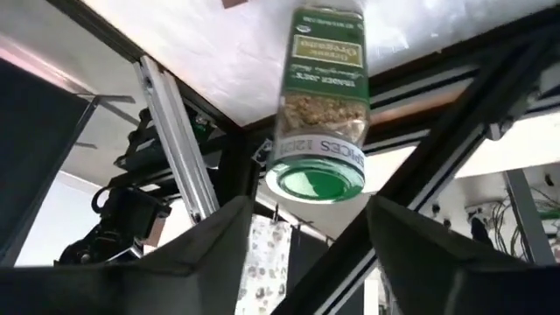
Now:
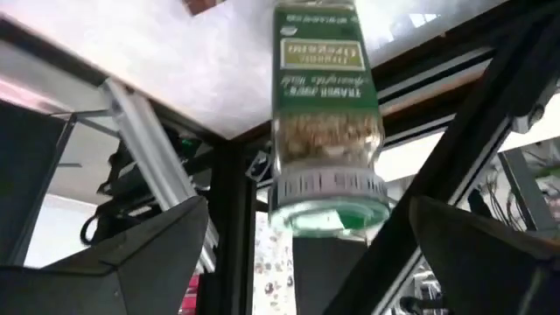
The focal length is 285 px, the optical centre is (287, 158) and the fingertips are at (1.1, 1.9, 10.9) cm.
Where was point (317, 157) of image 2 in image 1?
[310, 129]
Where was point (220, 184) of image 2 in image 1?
[228, 166]
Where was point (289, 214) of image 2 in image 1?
[282, 171]
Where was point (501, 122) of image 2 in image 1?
[476, 128]
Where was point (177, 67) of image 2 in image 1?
[205, 53]
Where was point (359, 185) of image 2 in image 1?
[343, 151]
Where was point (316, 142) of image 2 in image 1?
[312, 117]
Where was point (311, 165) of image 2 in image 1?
[304, 133]
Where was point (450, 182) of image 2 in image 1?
[415, 185]
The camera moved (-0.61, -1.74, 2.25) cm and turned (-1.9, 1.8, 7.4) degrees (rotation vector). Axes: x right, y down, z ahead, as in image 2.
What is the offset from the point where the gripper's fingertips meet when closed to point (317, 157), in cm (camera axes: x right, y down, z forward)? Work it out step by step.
In image 1: (310, 129)
Lens distortion: small
With the camera's turn undone = (310, 129) rotated by (1.9, -1.8, -7.4) degrees = (297, 117)
Parallax in y = 117 - 157 = -40 px
Pixels from centre = 117 - 158 = -41 px
Depth = (focal length * move down - pixels from centre * move ahead) / parallax = (285 * (-1.74) - (-41) * 2.25) / (-40) = (-495.9 - (-92.25)) / (-40) = -403.65 / (-40) = 10.1 cm
Right of the camera = (x - centre x) * depth / focal length = (317 - 287) * 10.1 / 285 = 1.1 cm
Down from the camera = (y - centre y) * depth / focal length = (157 - 158) * 10.1 / 285 = 0.0 cm
Offset = (right, down, depth) - fingertips = (1.1, 0.0, 10.1) - (1.1, 1.9, 10.9) = (0.0, -1.9, -0.8) cm
If I closed now, would that point be between the fingertips? no
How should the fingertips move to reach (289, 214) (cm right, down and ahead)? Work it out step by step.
In image 1: (282, 171)
Lens distortion: small
With the camera's turn undone = (282, 171) rotated by (1.9, -1.8, -7.4) degrees = (274, 163)
Parallax in y = 163 - 214 = -51 px
Pixels from centre = 163 - 158 = 5 px
Depth = (focal length * move down - pixels from centre * move ahead) / parallax = (285 * (-1.74) - 5 * 2.25) / (-51) = (-495.9 - 11.25) / (-51) = -507.15 / (-51) = 9.9 cm
Right of the camera = (x - centre x) * depth / focal length = (289 - 287) * 9.9 / 285 = 0.1 cm
Down from the camera = (y - centre y) * depth / focal length = (214 - 158) * 9.9 / 285 = 1.9 cm
Offset = (right, down, depth) - fingertips = (0.1, 1.9, 9.9) - (1.1, 1.9, 10.9) = (-1.0, 0.0, -1.0) cm
If I closed now, would that point be between the fingertips? yes
